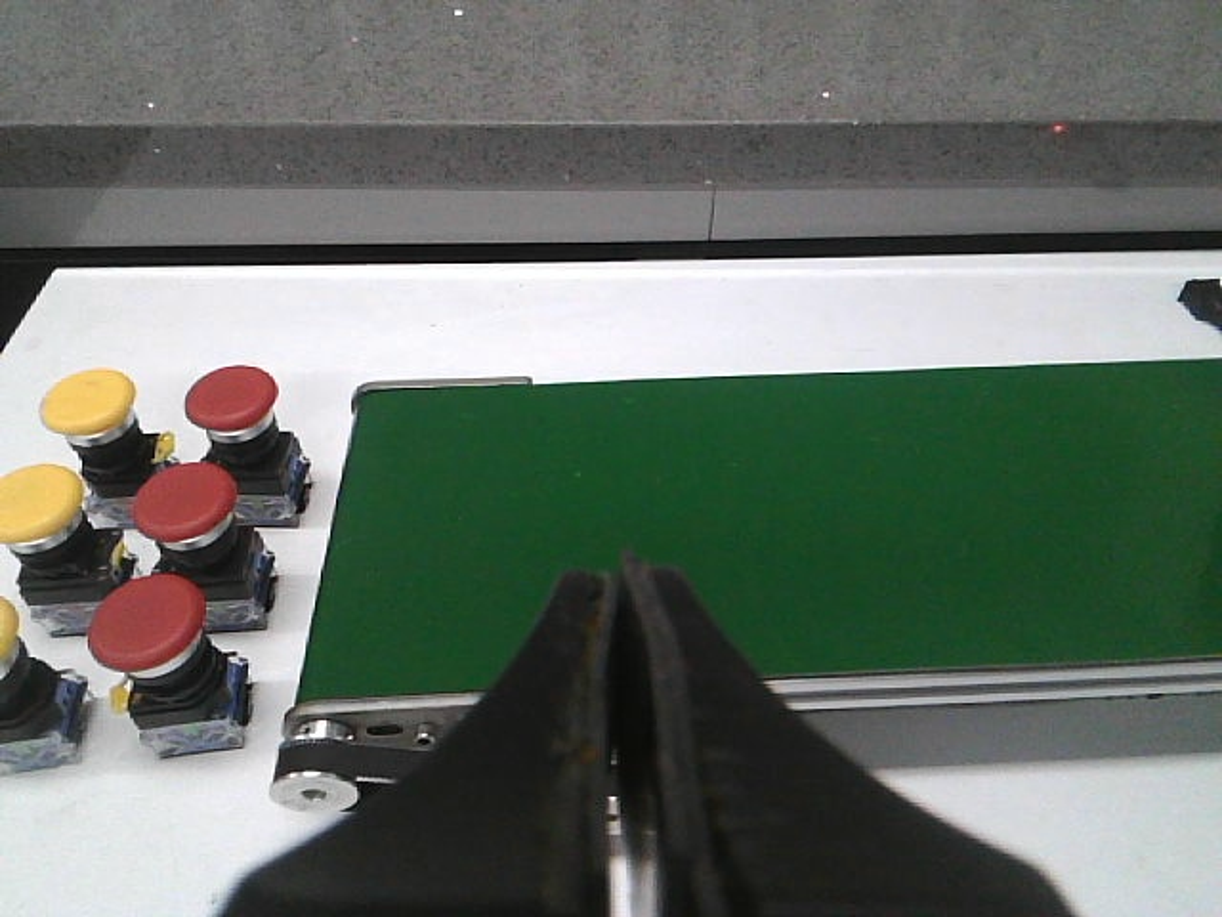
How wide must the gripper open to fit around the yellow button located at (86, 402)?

3.7 centimeters

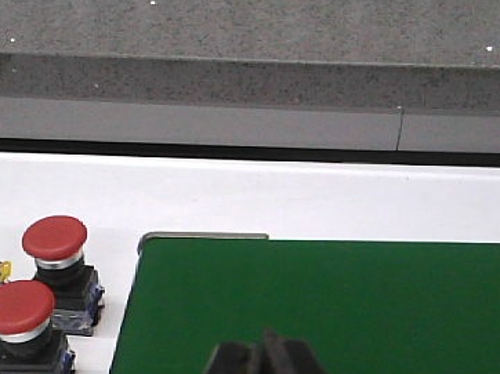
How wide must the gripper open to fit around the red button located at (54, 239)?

3.7 centimeters

